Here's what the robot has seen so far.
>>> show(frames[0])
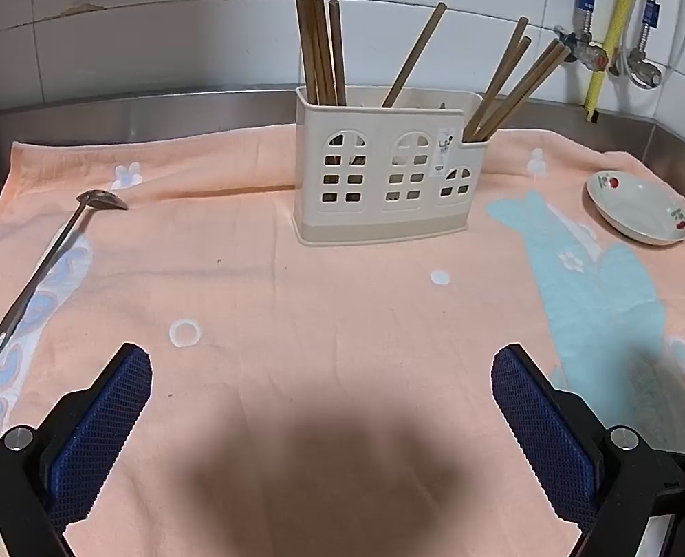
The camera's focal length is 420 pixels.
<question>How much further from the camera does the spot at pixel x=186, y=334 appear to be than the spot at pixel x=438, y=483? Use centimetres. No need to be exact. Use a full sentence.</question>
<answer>From the viewpoint, the spot at pixel x=186, y=334 is farther than the spot at pixel x=438, y=483 by approximately 7 cm.</answer>
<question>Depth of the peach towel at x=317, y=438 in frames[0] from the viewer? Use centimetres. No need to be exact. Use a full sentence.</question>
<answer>The peach towel at x=317, y=438 in frames[0] sits 26 cm from the camera.</answer>
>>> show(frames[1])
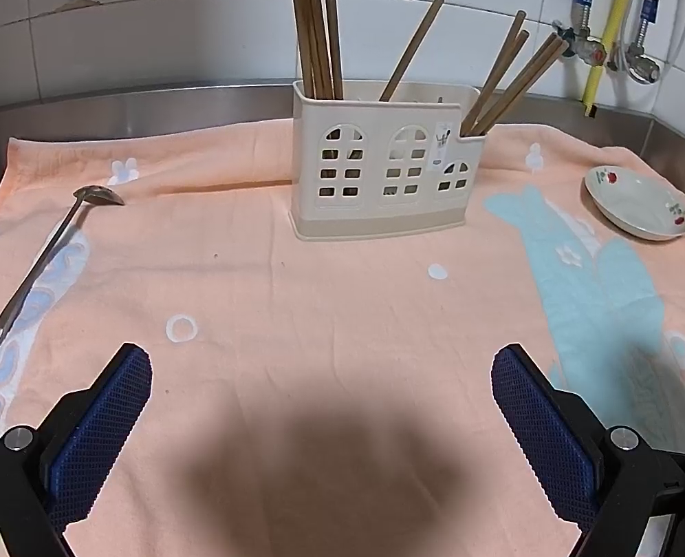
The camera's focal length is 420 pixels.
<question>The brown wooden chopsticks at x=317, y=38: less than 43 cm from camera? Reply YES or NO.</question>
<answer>YES</answer>
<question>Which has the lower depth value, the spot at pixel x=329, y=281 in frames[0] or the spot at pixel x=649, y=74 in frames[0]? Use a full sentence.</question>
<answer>Of the spot at pixel x=329, y=281 in frames[0] and the spot at pixel x=649, y=74 in frames[0], the one in front from the camera's view is the spot at pixel x=329, y=281 in frames[0].</answer>
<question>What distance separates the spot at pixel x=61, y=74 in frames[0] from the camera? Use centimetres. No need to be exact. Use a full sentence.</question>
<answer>Looking through the camera, the spot at pixel x=61, y=74 in frames[0] is about 38 cm away.</answer>
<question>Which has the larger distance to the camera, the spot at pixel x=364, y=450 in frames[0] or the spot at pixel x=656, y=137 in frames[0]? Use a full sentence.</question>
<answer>Measured from the camera, the farther of the spot at pixel x=364, y=450 in frames[0] and the spot at pixel x=656, y=137 in frames[0] is the spot at pixel x=656, y=137 in frames[0].</answer>
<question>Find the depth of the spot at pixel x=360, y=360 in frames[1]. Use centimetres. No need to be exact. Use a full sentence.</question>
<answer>Looking through the camera, the spot at pixel x=360, y=360 in frames[1] is about 31 cm away.</answer>
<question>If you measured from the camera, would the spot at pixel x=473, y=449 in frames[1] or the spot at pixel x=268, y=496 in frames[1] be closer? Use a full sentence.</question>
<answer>The spot at pixel x=473, y=449 in frames[1] and the spot at pixel x=268, y=496 in frames[1] differ in depth, and the closer of them is the spot at pixel x=268, y=496 in frames[1].</answer>
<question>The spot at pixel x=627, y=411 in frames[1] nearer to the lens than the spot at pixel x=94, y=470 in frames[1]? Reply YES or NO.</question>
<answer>NO</answer>
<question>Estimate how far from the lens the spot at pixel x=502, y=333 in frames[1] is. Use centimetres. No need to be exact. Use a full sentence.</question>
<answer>The distance between the camera and the spot at pixel x=502, y=333 in frames[1] comes out to 34 cm.</answer>
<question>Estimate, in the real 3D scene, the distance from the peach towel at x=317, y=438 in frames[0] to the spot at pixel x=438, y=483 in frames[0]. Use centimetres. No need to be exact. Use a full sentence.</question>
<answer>The distance separating the peach towel at x=317, y=438 in frames[0] and the spot at pixel x=438, y=483 in frames[0] is roughly 8 cm.</answer>
